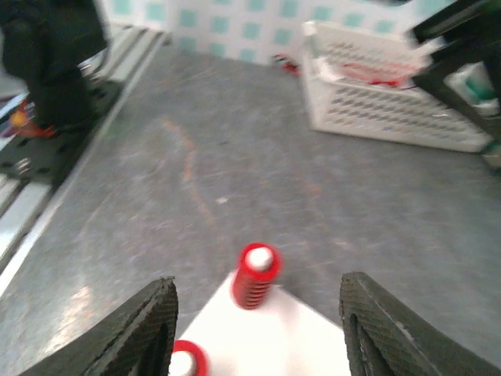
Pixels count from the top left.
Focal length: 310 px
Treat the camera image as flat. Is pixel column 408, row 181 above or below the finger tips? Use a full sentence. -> Pixel column 408, row 181 appears above the finger tips in the camera image.
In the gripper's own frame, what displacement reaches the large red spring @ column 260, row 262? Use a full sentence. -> In the end effector's own frame, reaching the large red spring @ column 260, row 262 takes a move of 0.005 m right, 0.063 m down and 0.087 m forward.
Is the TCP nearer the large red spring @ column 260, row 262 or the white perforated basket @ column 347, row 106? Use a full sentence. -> For the large red spring @ column 260, row 262 versus the white perforated basket @ column 347, row 106, the item nearer the tool tip is the large red spring.
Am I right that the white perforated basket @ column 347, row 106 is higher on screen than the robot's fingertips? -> Yes.
